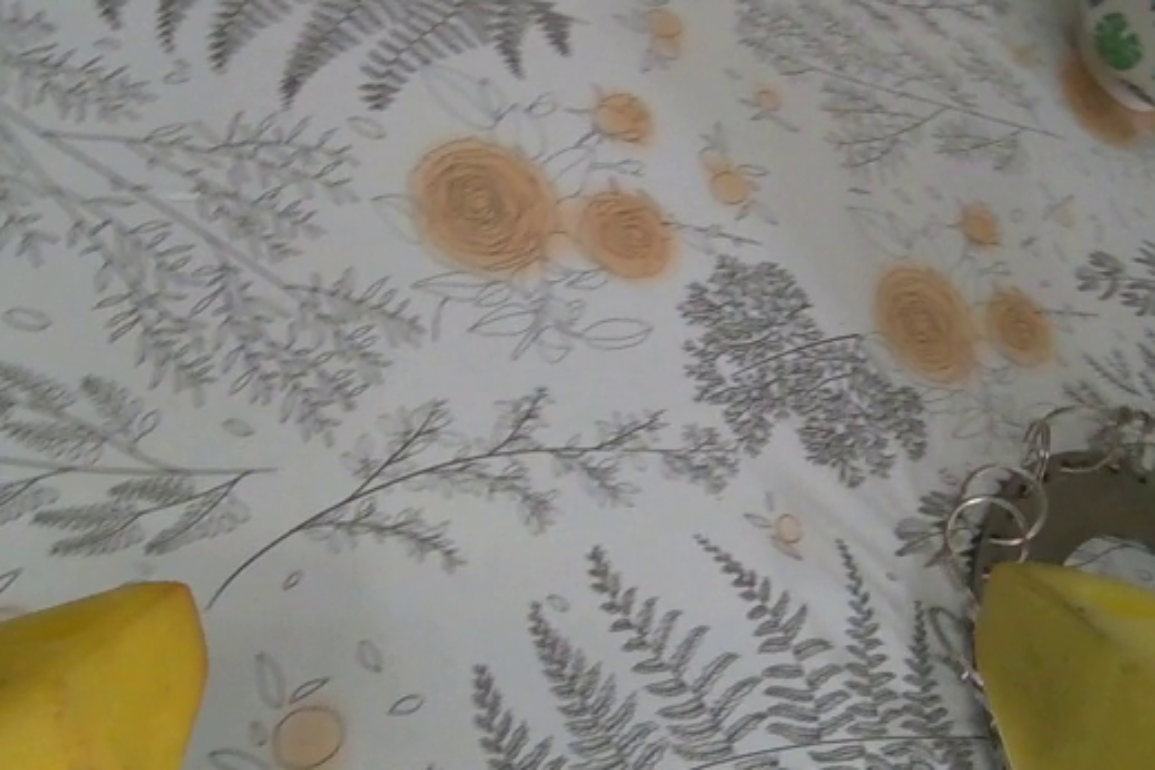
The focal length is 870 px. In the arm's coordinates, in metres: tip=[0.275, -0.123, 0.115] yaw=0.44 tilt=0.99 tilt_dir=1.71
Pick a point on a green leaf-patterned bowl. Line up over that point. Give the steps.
Green leaf-patterned bowl: pixel (1147, 43)
Where the gripper would land: (388, 675)
Gap right in the image ≈ 0.265 m
Gap up in the image ≈ 0.227 m
Image right, in the arm's axes = (cos(yaw), sin(yaw)) = (cos(0.44), sin(0.44)) = (0.905, 0.426)
Image up, in the arm's axes = (-sin(yaw), cos(yaw)) = (-0.426, 0.905)
Move = gap right · image right + gap up · image up = 0.265 · (0.905, 0.426) + 0.227 · (-0.426, 0.905) = (0.143, 0.318) m
Goal = tip + move = (0.275, -0.123) + (0.143, 0.318) = (0.418, 0.195) m
Distance to move = √(0.143² + 0.318²) = 0.349 m
Lined up before moving (within 0.02 m)? 0.349 ≥ 0.02, so no
